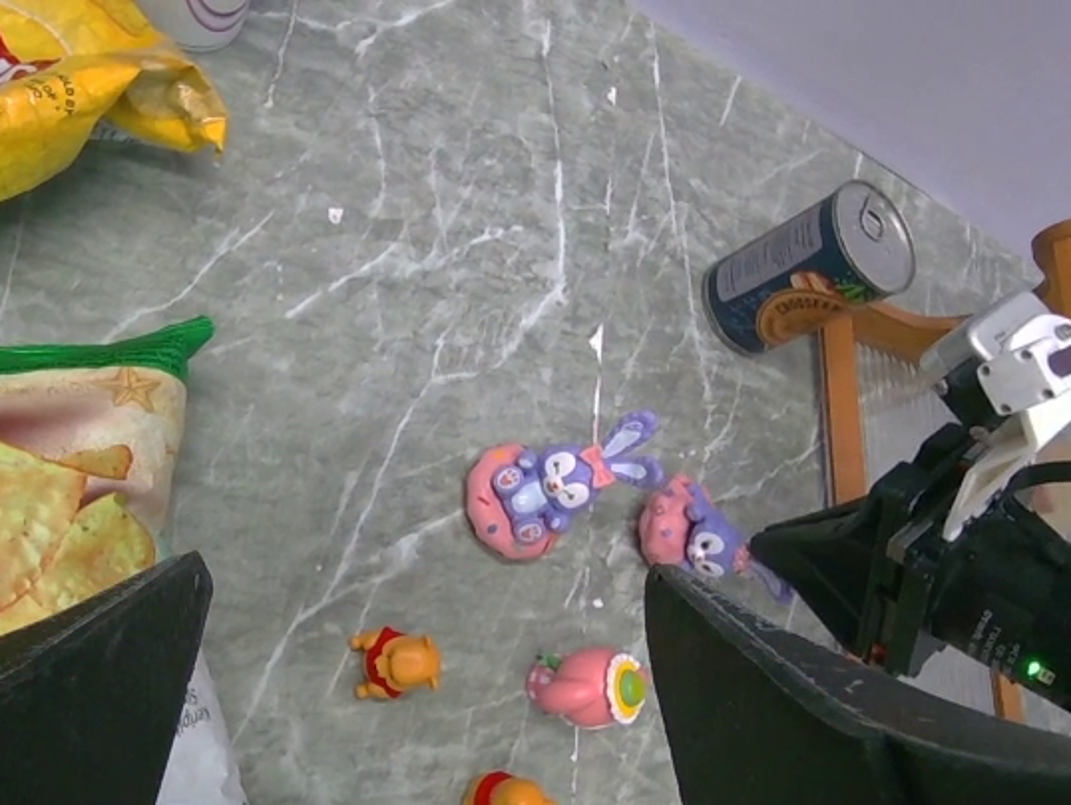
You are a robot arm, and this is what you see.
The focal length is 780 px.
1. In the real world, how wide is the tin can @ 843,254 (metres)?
Around 0.065 m
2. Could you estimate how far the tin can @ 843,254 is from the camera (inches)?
Around 17.6 in
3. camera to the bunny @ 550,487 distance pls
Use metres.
Around 0.398 m
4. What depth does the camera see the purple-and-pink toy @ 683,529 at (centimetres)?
Around 43.5 cm
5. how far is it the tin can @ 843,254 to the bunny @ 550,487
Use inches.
Around 8.9 in
